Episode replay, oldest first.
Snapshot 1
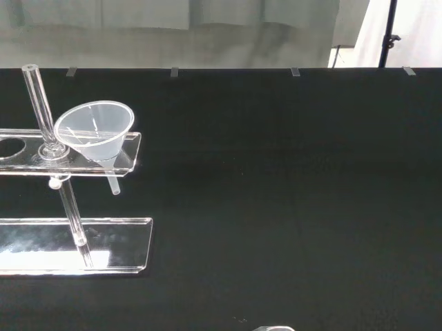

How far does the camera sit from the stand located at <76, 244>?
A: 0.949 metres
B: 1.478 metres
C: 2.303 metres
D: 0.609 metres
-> D
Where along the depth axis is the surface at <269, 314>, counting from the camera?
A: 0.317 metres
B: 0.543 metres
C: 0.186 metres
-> B
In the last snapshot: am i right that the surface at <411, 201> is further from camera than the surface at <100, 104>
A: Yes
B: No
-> A
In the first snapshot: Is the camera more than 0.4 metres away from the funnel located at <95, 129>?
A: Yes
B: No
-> A
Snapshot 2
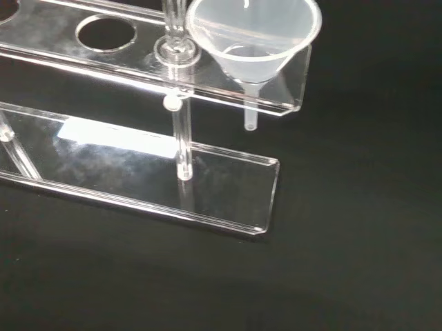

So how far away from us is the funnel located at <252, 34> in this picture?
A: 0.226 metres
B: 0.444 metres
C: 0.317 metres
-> C
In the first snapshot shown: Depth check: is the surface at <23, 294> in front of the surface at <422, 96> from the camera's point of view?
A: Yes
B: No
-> A
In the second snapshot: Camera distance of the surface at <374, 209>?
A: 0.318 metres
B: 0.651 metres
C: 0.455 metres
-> C
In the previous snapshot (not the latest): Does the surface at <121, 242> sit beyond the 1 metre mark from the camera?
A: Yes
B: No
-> B
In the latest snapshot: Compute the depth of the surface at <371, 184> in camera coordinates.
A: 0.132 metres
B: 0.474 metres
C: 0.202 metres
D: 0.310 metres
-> B
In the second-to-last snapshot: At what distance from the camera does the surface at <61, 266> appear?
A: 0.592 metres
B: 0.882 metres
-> A
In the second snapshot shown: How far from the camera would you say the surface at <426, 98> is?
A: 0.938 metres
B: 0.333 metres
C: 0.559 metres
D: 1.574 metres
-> C
